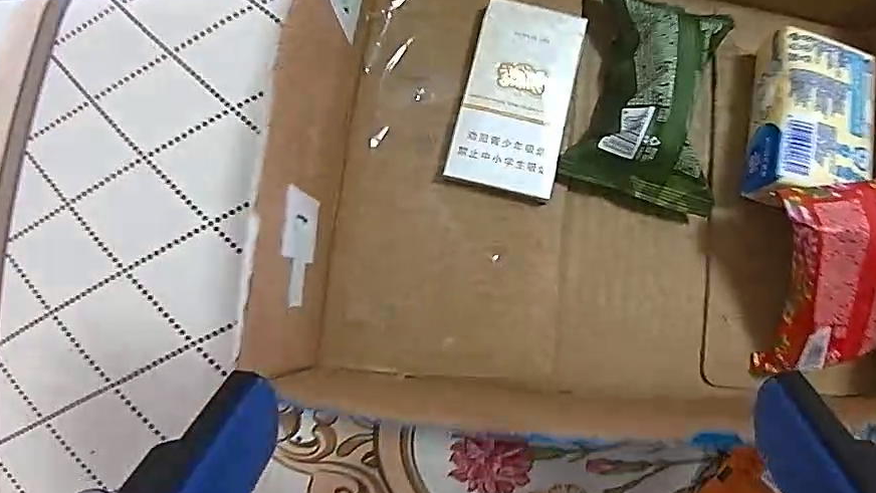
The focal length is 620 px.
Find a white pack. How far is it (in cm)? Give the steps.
Position in the image: (516, 104)
Opposite edges: (467, 85), (568, 111)
Size in pixels = √((568 − 467)² + (111 − 85)²) = 104 px
True size ≈ 5.3 cm
Distance = focal length × true size / size in pixels = 620 × 5.3 / 104 = 31.6 cm
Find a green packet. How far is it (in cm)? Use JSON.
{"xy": [645, 109], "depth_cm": 29.3}
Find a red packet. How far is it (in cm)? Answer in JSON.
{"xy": [841, 280], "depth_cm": 26.5}
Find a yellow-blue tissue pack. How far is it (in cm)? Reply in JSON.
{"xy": [811, 109], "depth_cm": 28.7}
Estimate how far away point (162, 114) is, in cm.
31.6
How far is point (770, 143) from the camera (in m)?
0.30
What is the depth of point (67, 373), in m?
0.28
